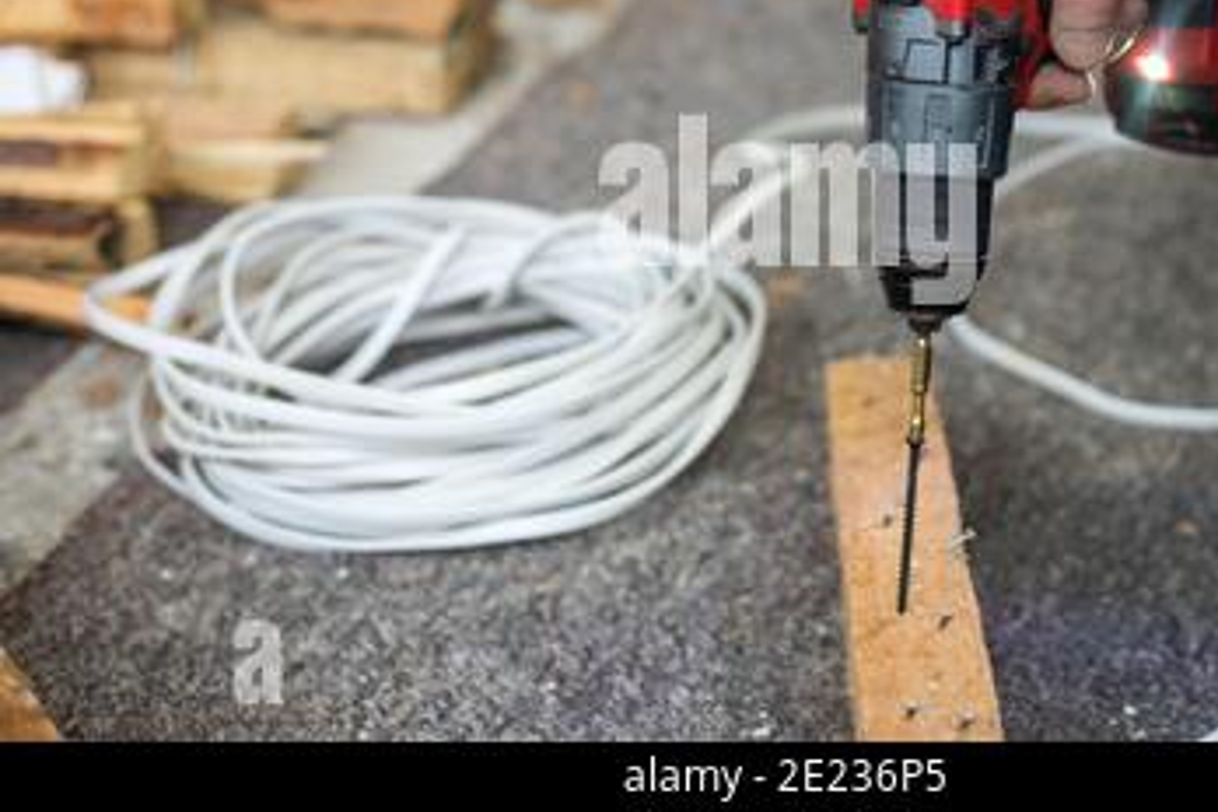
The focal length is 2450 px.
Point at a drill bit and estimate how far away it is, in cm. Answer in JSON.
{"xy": [911, 456], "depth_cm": 93.8}
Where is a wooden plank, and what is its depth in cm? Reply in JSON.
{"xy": [943, 607], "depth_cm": 90.7}
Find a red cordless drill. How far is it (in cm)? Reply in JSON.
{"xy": [995, 40], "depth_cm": 86.3}
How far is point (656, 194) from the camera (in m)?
1.374
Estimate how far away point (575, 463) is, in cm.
107.0
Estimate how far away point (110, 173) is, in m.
1.200
